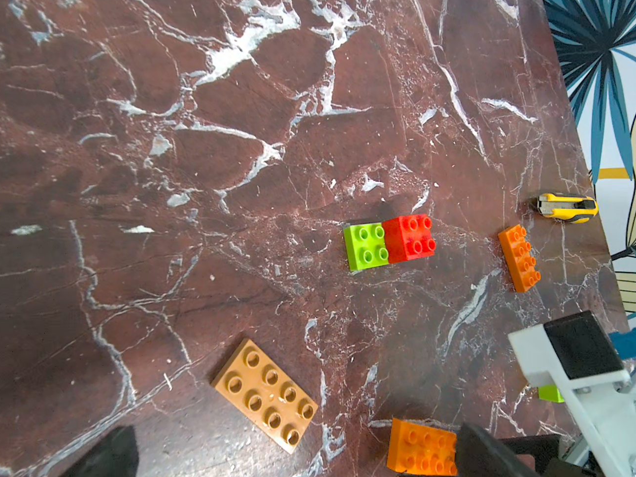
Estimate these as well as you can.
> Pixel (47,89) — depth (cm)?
16.6 cm.
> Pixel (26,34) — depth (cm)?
16.5 cm.
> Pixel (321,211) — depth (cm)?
25.1 cm.
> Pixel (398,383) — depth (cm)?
26.2 cm.
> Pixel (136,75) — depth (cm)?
19.3 cm.
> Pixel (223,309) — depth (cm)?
19.7 cm.
